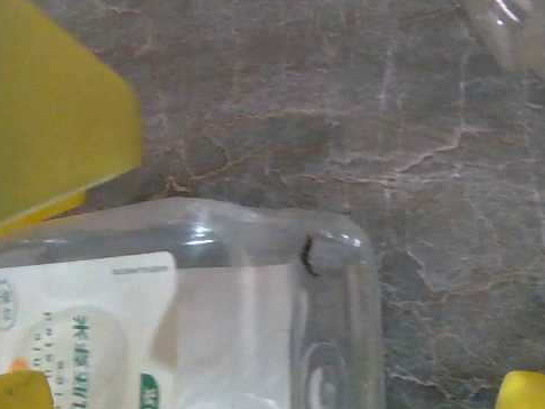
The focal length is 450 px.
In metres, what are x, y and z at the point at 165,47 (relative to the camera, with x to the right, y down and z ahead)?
(-0.045, -0.066, 0.189)

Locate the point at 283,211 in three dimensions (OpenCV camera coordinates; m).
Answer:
(0.004, 0.002, 0.141)

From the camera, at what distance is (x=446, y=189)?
4.52 inches

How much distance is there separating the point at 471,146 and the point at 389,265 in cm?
3.7

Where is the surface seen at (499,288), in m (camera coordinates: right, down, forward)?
(0.054, 0.020, 0.104)

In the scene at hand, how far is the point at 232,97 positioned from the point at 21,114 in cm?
10.7

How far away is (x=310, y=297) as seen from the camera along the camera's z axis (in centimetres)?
13.1

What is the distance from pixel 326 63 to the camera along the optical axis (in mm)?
143

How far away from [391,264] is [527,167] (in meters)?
0.040

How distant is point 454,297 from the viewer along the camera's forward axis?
0.358 ft

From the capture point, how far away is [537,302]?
0.099 meters

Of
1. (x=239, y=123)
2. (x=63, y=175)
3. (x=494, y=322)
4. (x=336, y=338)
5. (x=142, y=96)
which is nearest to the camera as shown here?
(x=63, y=175)

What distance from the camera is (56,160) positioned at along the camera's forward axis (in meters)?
0.066

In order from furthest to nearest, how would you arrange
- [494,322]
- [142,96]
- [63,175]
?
[142,96]
[494,322]
[63,175]

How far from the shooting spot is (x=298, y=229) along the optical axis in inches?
5.38

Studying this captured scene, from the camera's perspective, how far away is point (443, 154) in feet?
0.383

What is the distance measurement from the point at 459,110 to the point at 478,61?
0.52 inches

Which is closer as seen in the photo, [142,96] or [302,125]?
[302,125]

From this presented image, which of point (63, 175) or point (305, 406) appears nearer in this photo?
point (63, 175)

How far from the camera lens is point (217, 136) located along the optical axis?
0.537ft

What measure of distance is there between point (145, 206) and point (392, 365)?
0.359 ft

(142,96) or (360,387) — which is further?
(142,96)

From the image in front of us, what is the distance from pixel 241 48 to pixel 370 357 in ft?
0.375
